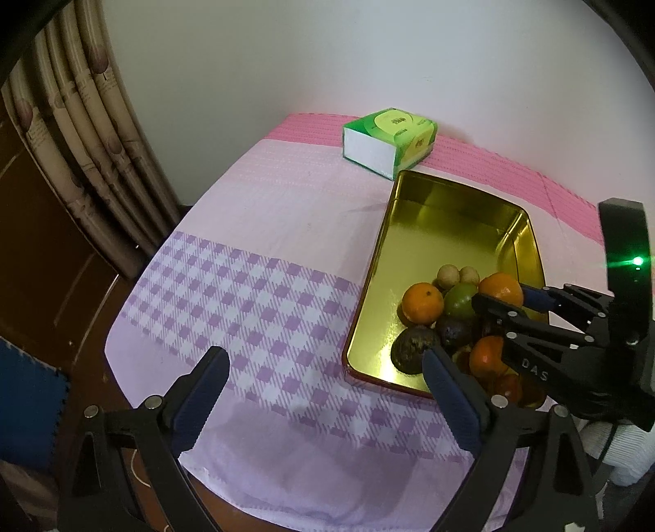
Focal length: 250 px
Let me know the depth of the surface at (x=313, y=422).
18.0 cm

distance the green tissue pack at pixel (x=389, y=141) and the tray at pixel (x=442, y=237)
14.3 cm

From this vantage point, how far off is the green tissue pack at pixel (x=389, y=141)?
28.9 cm

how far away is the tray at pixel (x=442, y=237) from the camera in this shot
27.2 cm

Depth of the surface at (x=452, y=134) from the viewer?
40.9 cm

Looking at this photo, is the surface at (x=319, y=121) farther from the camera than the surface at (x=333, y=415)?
yes

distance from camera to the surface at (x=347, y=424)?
17.8 cm

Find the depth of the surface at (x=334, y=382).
19.7 cm

